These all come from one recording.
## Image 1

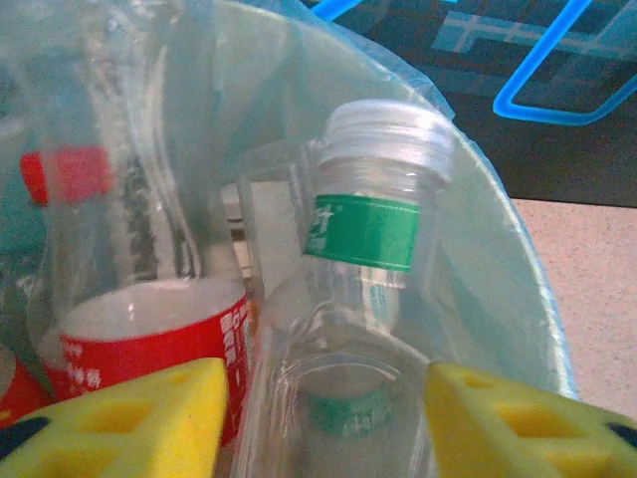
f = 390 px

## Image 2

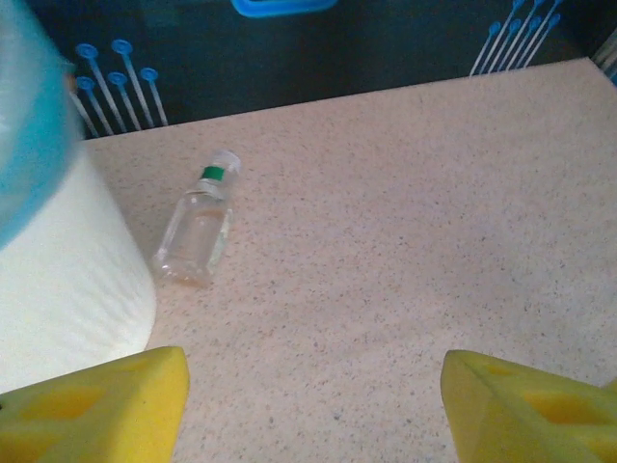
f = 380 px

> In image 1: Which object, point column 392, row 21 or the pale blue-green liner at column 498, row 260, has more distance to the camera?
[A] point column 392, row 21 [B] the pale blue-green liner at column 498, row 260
[A] point column 392, row 21
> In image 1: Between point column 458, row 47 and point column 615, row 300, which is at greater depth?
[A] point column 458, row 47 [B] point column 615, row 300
[B] point column 615, row 300
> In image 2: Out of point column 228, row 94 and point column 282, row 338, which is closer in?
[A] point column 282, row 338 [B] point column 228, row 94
[A] point column 282, row 338
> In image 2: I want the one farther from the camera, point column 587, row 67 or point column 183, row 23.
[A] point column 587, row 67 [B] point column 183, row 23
[A] point column 587, row 67
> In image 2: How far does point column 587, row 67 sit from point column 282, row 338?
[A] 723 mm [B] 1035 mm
[A] 723 mm
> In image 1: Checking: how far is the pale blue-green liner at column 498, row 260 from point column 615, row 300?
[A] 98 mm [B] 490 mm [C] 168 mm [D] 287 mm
[B] 490 mm
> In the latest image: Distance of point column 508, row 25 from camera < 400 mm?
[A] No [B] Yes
[A] No
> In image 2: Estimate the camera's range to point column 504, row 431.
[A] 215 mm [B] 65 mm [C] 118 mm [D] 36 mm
[B] 65 mm
